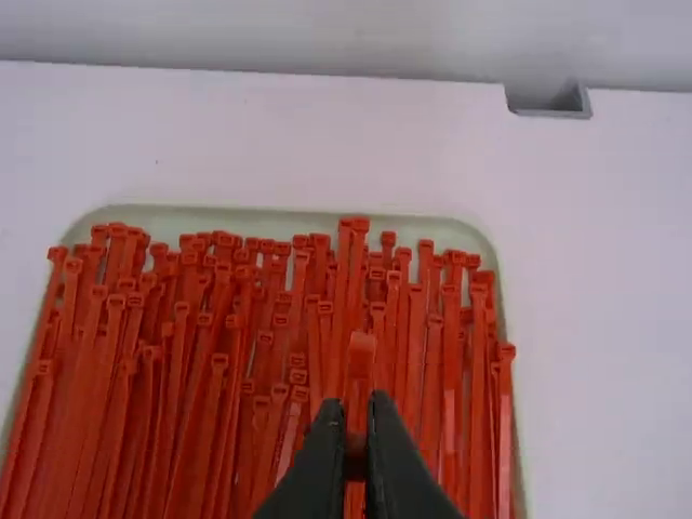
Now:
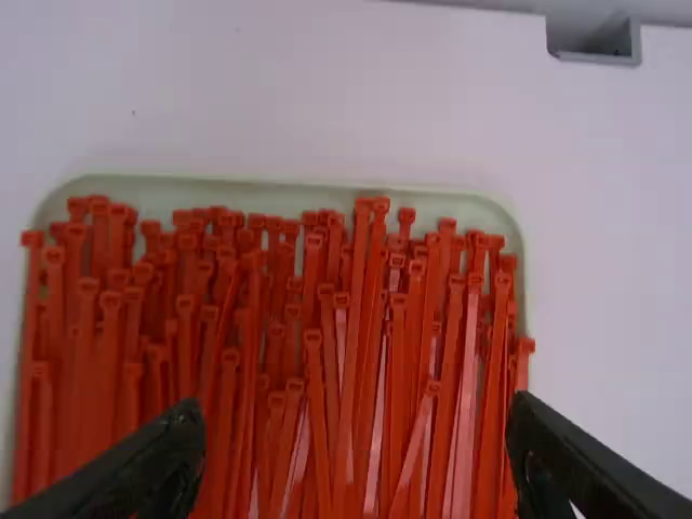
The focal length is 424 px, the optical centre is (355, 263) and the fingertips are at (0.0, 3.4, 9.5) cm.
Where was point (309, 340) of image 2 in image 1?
[295, 345]
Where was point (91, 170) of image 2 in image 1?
[115, 201]
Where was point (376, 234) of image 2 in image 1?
[358, 250]
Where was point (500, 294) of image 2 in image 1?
[477, 304]
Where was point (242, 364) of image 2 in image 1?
[230, 368]
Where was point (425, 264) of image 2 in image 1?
[404, 276]
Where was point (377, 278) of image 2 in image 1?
[359, 289]
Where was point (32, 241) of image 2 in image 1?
[57, 255]
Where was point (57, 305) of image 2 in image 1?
[69, 310]
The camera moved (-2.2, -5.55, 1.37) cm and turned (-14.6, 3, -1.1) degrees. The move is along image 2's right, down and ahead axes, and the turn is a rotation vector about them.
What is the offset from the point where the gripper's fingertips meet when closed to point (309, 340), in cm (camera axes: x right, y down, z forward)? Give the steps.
Same point in image 1: (295, 345)
Lens distortion: small
With the camera's turn undone = (295, 345) rotated by (14.6, -3, 1.1) degrees = (273, 235)
Disparity in y = 235 − 340 = -105 px
Pixels from centre = 235 − 263 = -28 px
Depth = (focal length × move down − pixels from centre × move ahead) ÷ disparity = (424 × (-5.55) − (-28) × 1.37) ÷ (-105) = (-2353.2 − (-38.36)) ÷ (-105) = -2314.84 ÷ (-105) = 22.0 cm
Right of the camera = (x − centre x) × depth ÷ focal length = (309 − 355) × 22.0 ÷ 424 = -2.4 cm
Down from the camera = (y − centre y) × depth ÷ focal length = (340 − 263) × 22.0 ÷ 424 = 4.0 cm
Offset = (right, down, depth) − fingertips = (-2.4, 4.0, 22.0) − (0.0, 3.4, 9.5) = (-2.4, 0.6, 12.5) cm
Between the fingers? no
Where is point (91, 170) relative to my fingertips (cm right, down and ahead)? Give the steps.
Same point in image 1: (115, 201)
Lens distortion: small
With the camera's turn undone = (115, 201) rotated by (14.6, -3, 1.1) degrees = (67, 74)
Disparity in y = 74 − 170 = -96 px
Pixels from centre = 74 − 263 = -189 px
Depth = (focal length × move down − pixels from centre × move ahead) ÷ disparity = (424 × (-5.55) − (-189) × 1.37) ÷ (-96) = (-2353.2 − (-258.93)) ÷ (-96) = -2094.27 ÷ (-96) = 21.8 cm
Right of the camera ≈ -13.8 cm
Down from the camera ≈ -4.9 cm
Offset = (right, down, depth) − fingertips = (-13.8, -4.9, 21.8) − (0.0, 3.4, 9.5) = (-13.8, -8.3, 12.3) cm
Between the fingers? no
